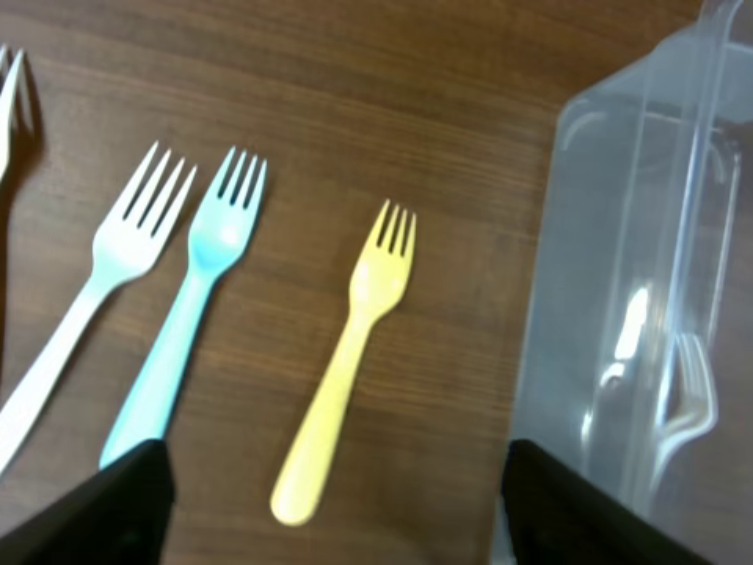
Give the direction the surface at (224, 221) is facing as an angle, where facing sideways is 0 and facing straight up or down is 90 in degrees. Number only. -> 85
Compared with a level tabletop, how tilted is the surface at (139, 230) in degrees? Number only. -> 5
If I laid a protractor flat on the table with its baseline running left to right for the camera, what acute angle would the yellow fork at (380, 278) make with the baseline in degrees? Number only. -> 68
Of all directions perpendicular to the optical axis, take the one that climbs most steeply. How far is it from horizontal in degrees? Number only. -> 14
